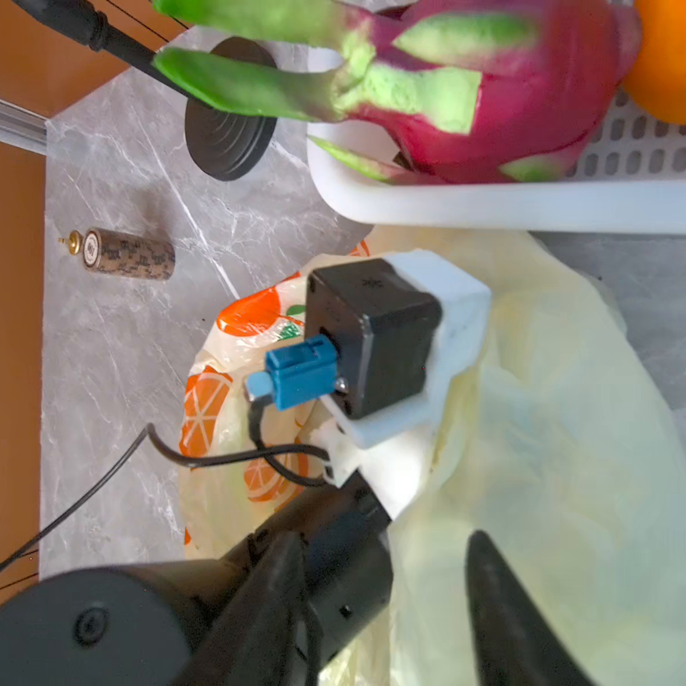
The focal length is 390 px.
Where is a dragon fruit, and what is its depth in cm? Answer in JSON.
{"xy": [488, 82], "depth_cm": 12.9}
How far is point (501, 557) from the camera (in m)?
0.082
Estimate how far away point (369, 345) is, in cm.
9.2
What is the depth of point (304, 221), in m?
0.314
